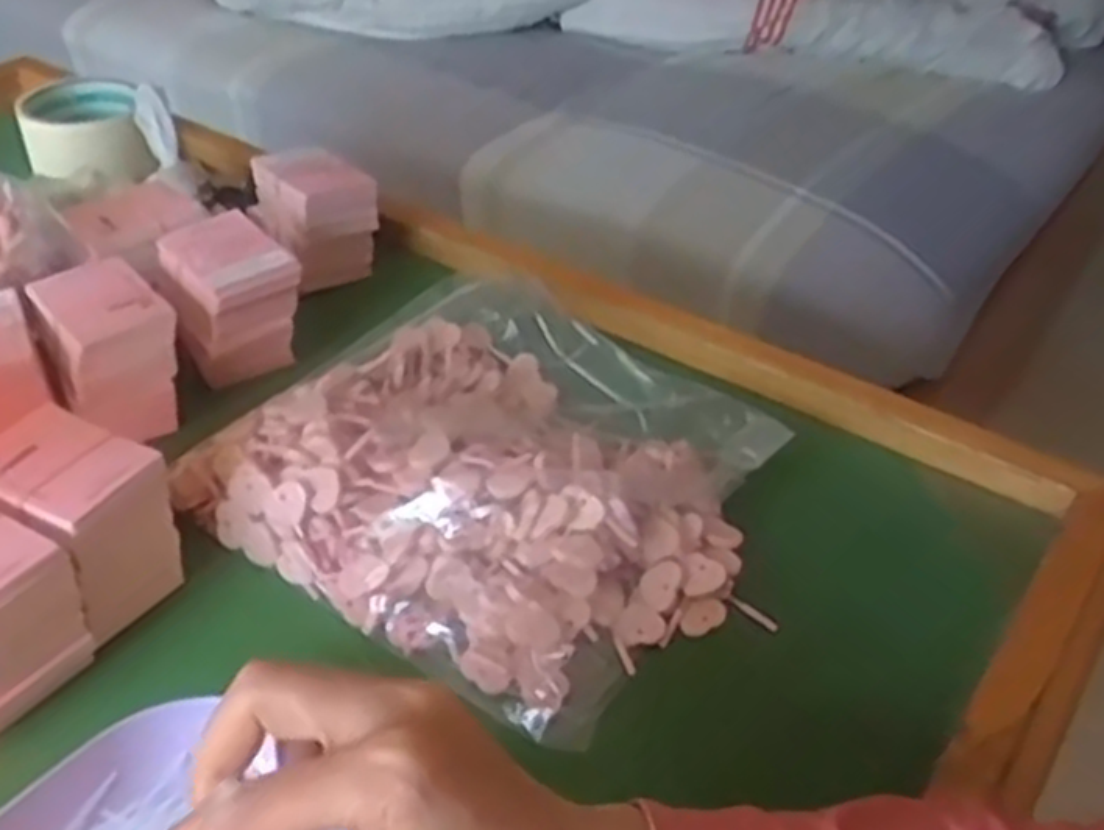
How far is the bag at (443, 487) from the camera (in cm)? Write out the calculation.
Opposite edges: (340, 352), (762, 619)
True span ~ 23.2 cm
Span in the image = sqrt((762 - 340)**2 + (619 - 352)**2) = 499 px
Focal length ~ 1090 px
Depth = focal length * true span / span in the image = 1090 * 23.2 / 499 = 50.7 cm
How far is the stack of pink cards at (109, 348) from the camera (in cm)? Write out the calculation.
Opposite edges: (114, 256), (114, 433)
True span ~ 8.9 cm
Span in the image = 433 - 256 = 177 px
Depth = focal length * true span / span in the image = 1090 * 8.9 / 177 = 54.8 cm
